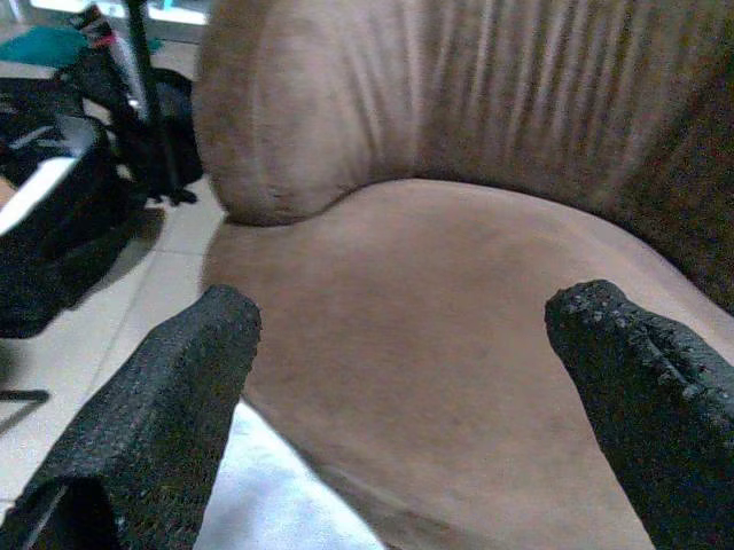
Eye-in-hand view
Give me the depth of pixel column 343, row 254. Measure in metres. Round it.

0.56 m.

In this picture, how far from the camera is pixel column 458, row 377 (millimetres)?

445 mm.

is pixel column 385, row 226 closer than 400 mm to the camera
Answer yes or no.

No.

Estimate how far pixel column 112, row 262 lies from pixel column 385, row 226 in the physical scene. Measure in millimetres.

691 mm.

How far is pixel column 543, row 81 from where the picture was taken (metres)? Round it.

0.66 m.

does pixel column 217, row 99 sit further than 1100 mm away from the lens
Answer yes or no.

No.

